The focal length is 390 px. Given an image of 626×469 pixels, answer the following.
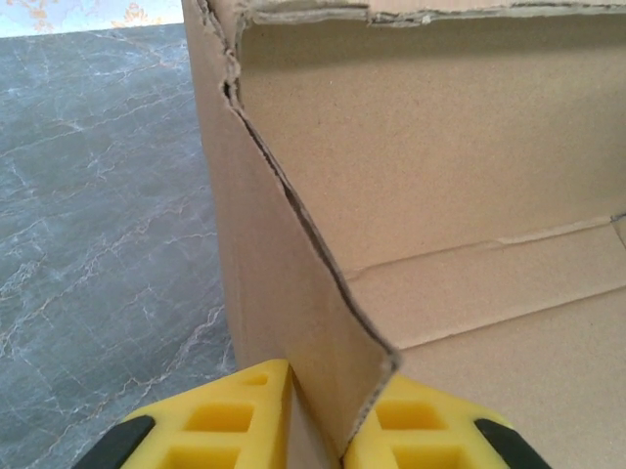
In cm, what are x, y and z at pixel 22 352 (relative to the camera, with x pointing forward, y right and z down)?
(18.2, -13.6, 5.6)

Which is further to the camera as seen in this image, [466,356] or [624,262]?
[624,262]

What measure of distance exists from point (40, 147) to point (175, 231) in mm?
106

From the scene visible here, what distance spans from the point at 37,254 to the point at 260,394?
19.3cm

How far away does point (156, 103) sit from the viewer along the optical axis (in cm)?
27.4

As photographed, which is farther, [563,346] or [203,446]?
[563,346]

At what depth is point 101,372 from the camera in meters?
0.18

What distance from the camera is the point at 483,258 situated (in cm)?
23.0

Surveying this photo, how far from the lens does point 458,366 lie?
203 mm

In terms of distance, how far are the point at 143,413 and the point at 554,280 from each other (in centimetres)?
24.5

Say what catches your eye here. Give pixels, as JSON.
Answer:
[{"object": "box", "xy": [460, 176]}]

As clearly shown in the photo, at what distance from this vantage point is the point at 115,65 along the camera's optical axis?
0.29 m

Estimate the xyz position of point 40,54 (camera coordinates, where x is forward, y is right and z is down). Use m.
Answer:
(0.280, -0.197, -0.133)

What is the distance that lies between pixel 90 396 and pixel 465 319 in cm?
19.4

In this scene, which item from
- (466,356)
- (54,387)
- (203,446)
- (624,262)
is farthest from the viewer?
(624,262)

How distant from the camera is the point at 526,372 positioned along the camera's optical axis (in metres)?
0.21

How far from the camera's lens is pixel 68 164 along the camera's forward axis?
23.7 cm

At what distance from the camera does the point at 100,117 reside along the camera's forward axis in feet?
0.85
